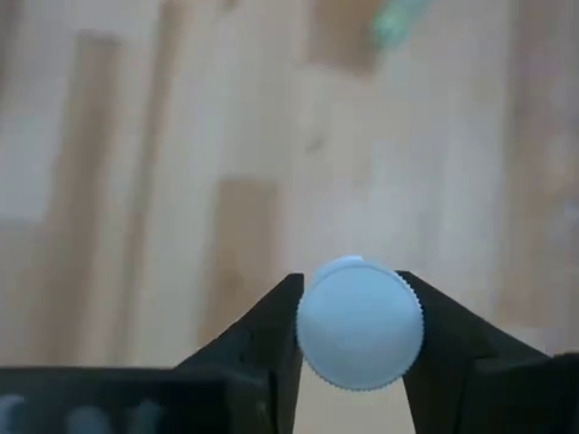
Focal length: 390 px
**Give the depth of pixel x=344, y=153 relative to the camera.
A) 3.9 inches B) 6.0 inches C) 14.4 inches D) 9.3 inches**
D

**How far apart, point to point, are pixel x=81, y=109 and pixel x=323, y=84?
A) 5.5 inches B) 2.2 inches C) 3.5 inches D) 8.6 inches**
A

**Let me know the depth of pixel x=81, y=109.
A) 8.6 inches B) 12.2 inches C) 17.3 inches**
A

